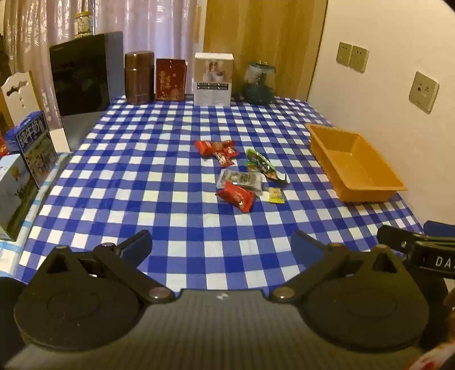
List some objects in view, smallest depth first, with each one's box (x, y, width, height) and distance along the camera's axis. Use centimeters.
1. red candy packet: [217, 181, 38, 32], 36.4 cm
2. yellow candy packet: [268, 187, 17, 17], 39.1 cm
3. clear plastic snack packet: [216, 169, 47, 22], 40.0 cm
4. green snack packet: [246, 149, 43, 34], 44.3 cm
5. green snack packet: [246, 161, 13, 11], 45.2 cm
6. red candy packet: [213, 151, 20, 16], 46.8 cm
7. red candy packet: [195, 140, 19, 16], 47.0 cm
8. red candy packet: [223, 146, 16, 12], 48.6 cm
9. orange plastic basket: [306, 124, 100, 78], 49.6 cm
10. brown metal canister: [125, 51, 29, 53], 63.6 cm
11. red box: [156, 58, 31, 43], 66.4 cm
12. white cardboard box: [193, 52, 41, 54], 67.0 cm
13. black computer tower: [49, 31, 76, 120], 72.2 cm
14. dark glass jar: [242, 61, 34, 44], 73.2 cm

